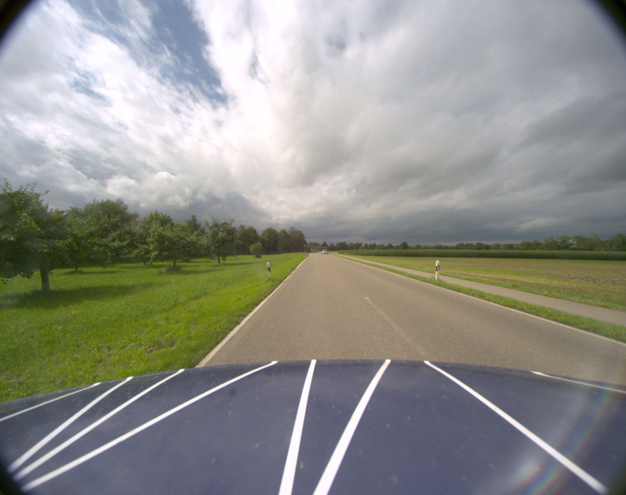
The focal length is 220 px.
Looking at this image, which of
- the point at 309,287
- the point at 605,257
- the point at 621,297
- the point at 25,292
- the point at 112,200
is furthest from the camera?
the point at 605,257

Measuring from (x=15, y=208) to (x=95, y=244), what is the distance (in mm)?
3561

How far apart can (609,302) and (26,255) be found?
2690cm

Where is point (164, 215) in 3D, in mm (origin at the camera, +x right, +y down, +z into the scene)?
(-35906, -8236, 52595)

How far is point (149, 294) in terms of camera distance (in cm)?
978

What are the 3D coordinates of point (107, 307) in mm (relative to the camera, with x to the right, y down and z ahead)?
(-7048, 1966, 7495)

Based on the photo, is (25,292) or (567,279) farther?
(567,279)

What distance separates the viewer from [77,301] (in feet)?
30.9

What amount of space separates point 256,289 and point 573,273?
1454 inches

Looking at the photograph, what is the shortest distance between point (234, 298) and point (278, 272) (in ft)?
29.6

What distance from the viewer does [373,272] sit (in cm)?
1483

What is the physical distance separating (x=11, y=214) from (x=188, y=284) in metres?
7.48

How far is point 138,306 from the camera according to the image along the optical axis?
7202 millimetres

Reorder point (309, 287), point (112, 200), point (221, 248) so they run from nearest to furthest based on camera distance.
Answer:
1. point (309, 287)
2. point (221, 248)
3. point (112, 200)

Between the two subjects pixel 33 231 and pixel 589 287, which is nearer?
pixel 33 231

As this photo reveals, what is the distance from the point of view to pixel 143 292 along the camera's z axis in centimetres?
1120

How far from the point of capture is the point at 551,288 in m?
13.2

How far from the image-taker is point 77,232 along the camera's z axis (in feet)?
38.0

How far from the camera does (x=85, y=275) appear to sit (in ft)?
64.0

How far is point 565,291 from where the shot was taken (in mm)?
12331

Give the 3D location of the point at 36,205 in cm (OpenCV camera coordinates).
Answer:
(-1110, -176, 878)

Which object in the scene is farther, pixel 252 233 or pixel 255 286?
pixel 252 233

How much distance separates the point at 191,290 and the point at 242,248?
66.2 metres
